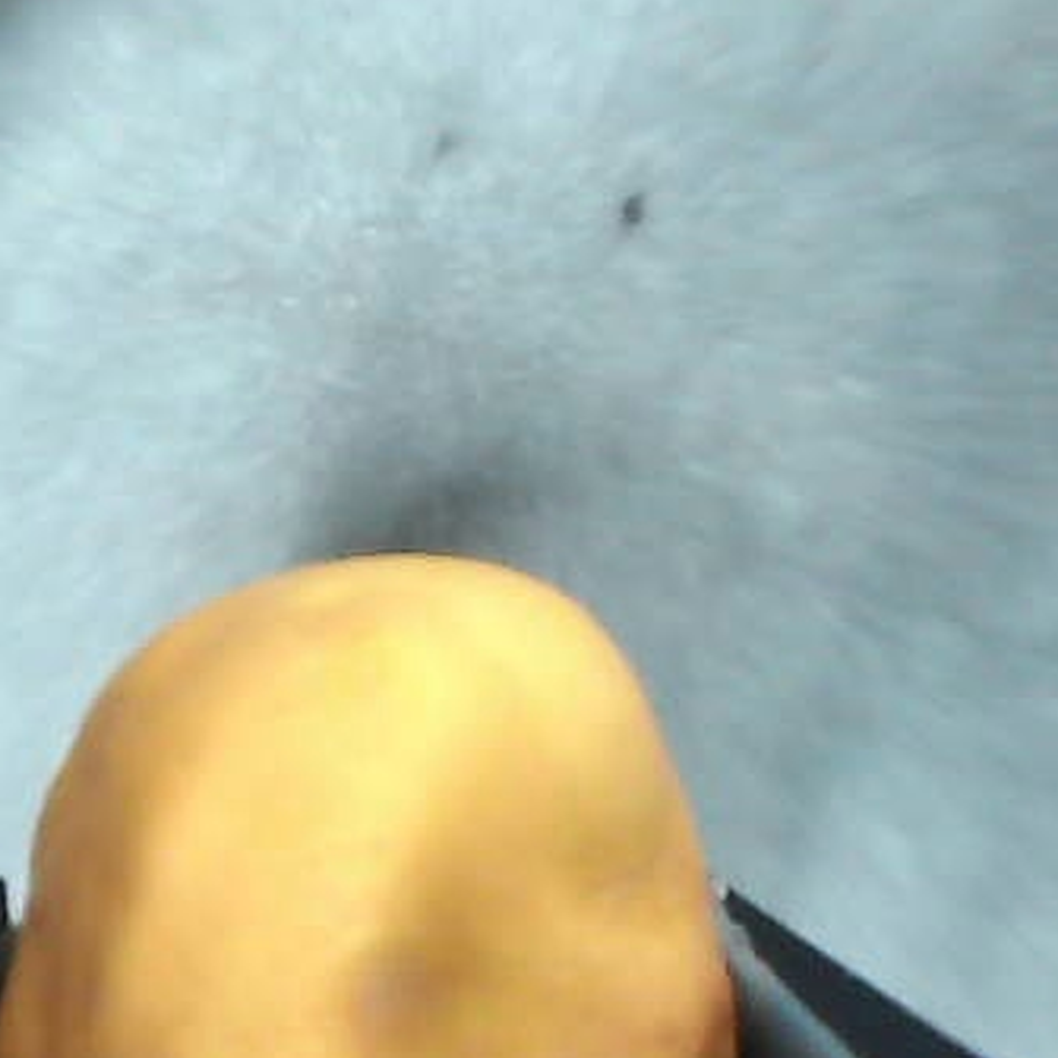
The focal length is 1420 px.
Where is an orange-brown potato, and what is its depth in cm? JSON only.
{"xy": [371, 993], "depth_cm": 9.0}
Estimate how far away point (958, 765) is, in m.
0.18
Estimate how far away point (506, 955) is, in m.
0.09
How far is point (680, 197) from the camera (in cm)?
17.6
